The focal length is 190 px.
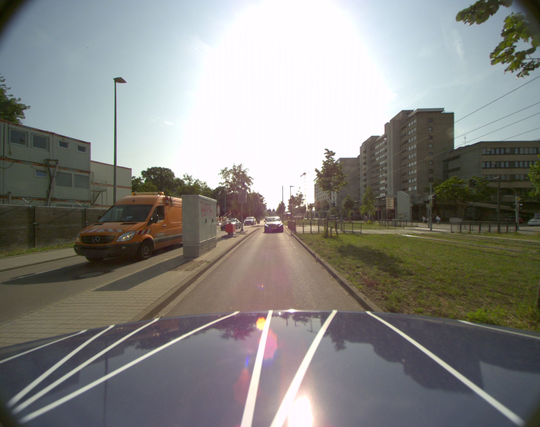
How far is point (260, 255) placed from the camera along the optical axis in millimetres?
7934

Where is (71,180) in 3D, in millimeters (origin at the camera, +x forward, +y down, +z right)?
(17083, -3154, -17988)

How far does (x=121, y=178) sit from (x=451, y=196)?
191ft

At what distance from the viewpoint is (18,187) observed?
14470 mm

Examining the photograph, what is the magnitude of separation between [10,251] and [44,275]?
5.33m

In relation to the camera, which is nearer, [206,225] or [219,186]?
[206,225]

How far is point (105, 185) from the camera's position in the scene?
25.2 m

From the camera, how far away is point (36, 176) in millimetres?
15266

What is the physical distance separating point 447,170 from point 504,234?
60676 mm

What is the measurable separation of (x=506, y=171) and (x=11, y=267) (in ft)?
277

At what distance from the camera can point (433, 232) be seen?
53.6 feet

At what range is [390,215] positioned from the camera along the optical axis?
6743cm

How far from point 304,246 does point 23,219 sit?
13171 mm

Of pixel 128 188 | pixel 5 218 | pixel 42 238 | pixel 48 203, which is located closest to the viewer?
pixel 5 218

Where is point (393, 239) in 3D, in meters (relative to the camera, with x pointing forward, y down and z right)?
(11.96, 1.50, 7.74)

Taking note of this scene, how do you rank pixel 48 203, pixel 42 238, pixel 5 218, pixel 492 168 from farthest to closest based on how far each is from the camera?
pixel 492 168 → pixel 48 203 → pixel 42 238 → pixel 5 218

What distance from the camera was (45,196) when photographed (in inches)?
618

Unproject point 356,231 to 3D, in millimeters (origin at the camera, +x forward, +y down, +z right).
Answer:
(18333, 1550, 8255)

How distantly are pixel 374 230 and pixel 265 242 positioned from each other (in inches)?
528

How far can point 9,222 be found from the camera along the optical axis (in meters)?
8.38

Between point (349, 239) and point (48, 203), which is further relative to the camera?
point (48, 203)

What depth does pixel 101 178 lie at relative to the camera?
2477cm

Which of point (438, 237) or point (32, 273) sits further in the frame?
point (438, 237)
